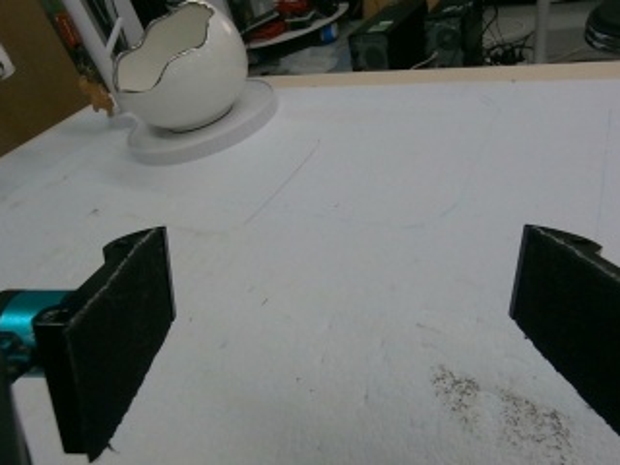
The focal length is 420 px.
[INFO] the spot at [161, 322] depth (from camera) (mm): 93
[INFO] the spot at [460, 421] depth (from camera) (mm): 160
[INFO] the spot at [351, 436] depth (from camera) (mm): 165
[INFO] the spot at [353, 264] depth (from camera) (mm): 237
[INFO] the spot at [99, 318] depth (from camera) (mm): 70
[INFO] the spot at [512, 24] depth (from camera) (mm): 2079
